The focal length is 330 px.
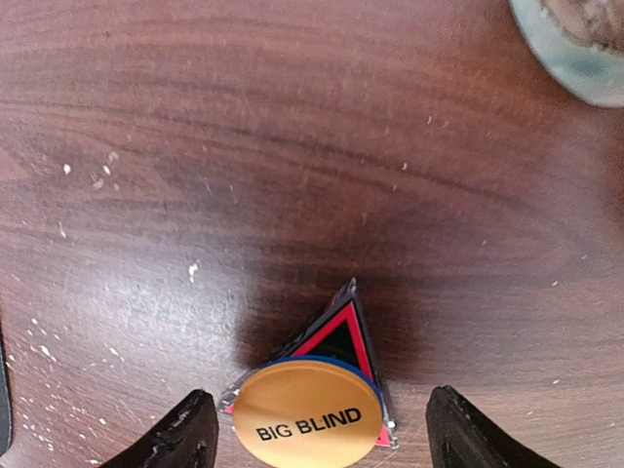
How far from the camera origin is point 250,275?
0.104 meters

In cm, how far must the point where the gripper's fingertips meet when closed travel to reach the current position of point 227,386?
4.0

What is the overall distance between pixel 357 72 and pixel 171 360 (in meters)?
0.120

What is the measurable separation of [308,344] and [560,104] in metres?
0.119

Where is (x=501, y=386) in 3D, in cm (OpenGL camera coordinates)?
(7.4, -6.2, -10.8)

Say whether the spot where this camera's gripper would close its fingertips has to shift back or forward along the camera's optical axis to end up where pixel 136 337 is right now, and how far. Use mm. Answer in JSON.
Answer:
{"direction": "forward", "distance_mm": 19}

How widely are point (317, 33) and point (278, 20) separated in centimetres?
1.4

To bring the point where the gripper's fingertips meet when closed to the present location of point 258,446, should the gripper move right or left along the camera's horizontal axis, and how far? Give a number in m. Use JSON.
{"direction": "left", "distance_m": 0.020}

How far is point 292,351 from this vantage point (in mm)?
97

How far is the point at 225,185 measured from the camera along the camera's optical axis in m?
0.100

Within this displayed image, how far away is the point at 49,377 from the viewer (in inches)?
4.68

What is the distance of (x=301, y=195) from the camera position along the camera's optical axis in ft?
0.327

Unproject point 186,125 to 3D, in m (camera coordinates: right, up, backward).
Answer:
(-0.042, 0.034, -0.097)

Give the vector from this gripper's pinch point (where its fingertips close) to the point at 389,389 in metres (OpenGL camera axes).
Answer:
(0.025, -0.003, -0.017)

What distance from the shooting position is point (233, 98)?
96mm

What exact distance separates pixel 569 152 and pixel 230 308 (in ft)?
0.433

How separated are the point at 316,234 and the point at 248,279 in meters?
0.026

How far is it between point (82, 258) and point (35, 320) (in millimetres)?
53

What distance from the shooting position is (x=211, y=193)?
101 mm

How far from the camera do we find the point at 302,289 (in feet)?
0.342

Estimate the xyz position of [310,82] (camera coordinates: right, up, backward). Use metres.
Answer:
(-0.002, 0.045, -0.094)

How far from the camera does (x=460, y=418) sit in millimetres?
69

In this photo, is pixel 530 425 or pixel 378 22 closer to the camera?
pixel 378 22
